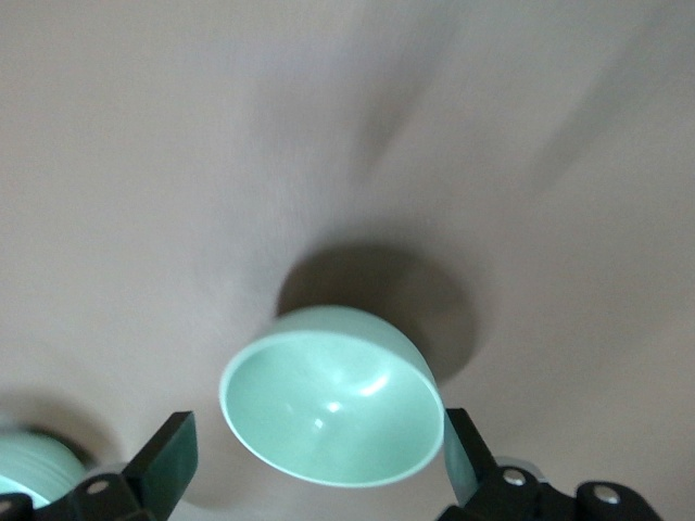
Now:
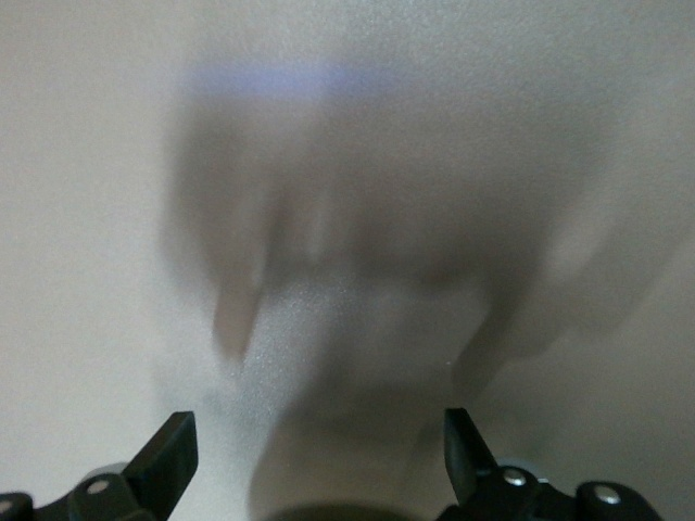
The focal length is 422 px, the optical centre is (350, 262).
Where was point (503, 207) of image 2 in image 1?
[485, 121]
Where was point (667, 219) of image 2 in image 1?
[575, 149]
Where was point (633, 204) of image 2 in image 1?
[559, 135]
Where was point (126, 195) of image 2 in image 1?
[252, 60]
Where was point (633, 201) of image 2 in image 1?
[559, 133]
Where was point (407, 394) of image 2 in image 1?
[397, 239]
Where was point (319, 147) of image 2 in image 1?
[386, 57]
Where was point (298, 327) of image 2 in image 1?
[339, 176]
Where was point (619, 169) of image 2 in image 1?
[555, 112]
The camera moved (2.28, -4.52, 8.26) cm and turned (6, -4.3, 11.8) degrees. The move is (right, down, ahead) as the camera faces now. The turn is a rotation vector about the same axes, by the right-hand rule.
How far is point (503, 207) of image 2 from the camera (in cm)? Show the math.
In image 1: (485, 121)
Lens distortion: small
Without the rotation = (485, 121) rotated by (-6, 4.3, -11.8) degrees = (488, 138)
Parallax in y = 138 − 207 = -69 px
Pixels from centre = 138 − 262 = -124 px
Depth = (focal length × move down − pixels from centre × move ahead) ÷ parallax = (422 × (-4.52) − (-124) × 8.26) ÷ (-69) = (-1907.44 − (-1024.24)) ÷ (-69) = -883.2 ÷ (-69) = 12.8 cm
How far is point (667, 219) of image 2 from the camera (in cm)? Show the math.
In image 1: (575, 149)
Lens distortion: small
Without the rotation = (575, 149) rotated by (-6, 4.3, -11.8) degrees = (586, 144)
Parallax in x = 586 − 667 = -81 px
Pixels from centre = 586 − 350 = 236 px
Depth = (focal length × move right − pixels from centre × move ahead) ÷ parallax = (422 × 2.28 − 236 × 8.26) ÷ (-81) = (962.16 − 1949.36) ÷ (-81) = -987.2 ÷ (-81) = 12.2 cm
